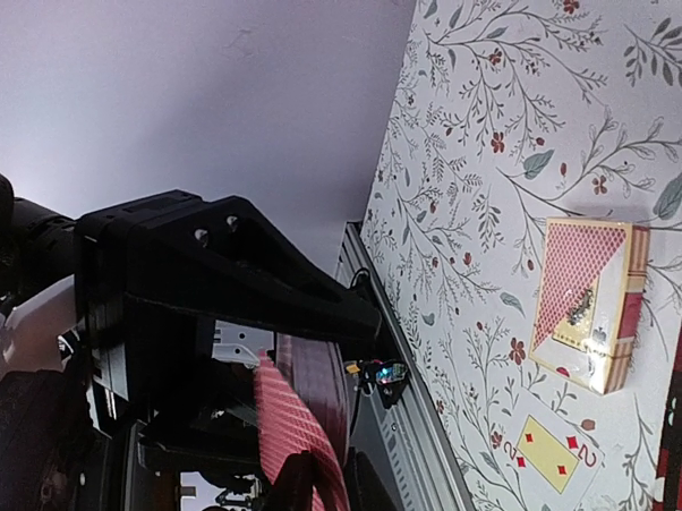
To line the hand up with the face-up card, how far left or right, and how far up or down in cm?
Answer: Right: 15.4 centimeters; down: 11.4 centimeters.
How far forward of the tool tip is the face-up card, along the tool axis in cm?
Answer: 6.8 centimeters.
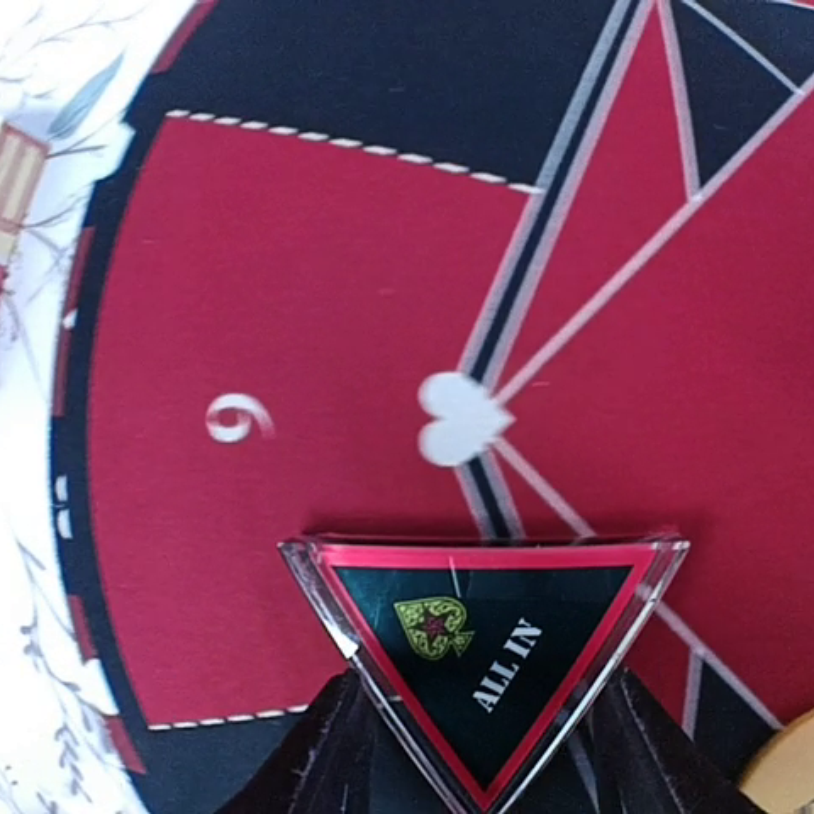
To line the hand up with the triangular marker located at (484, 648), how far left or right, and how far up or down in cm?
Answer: Right: 0.0 centimeters; up: 1.3 centimeters.
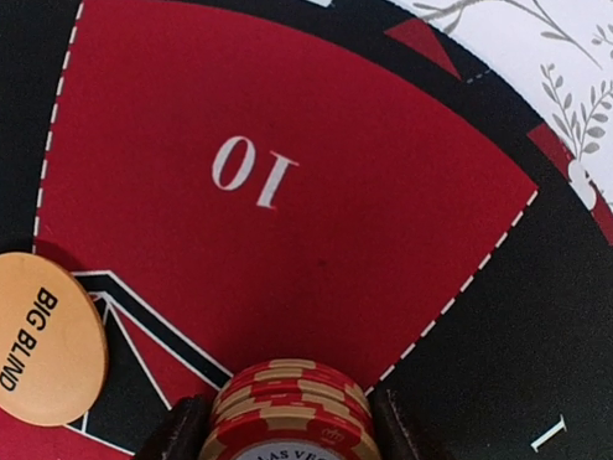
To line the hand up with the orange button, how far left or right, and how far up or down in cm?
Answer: Left: 6.7 centimeters; up: 1.6 centimeters.
